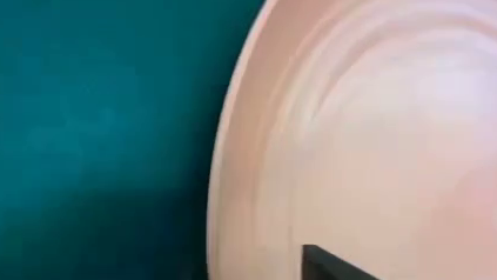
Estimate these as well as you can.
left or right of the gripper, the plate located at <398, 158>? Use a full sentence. To grasp the plate located at <398, 158>, the jaws have to slide right.
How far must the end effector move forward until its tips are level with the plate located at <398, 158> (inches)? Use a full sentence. In the pointing direction, the distance still to close between the jaws and the plate located at <398, 158> is 1.5 inches.
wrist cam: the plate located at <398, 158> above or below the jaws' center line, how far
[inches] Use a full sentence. Seen from the wrist camera, the plate located at <398, 158> sits off the gripper axis vertically, at 0.8 inches up.
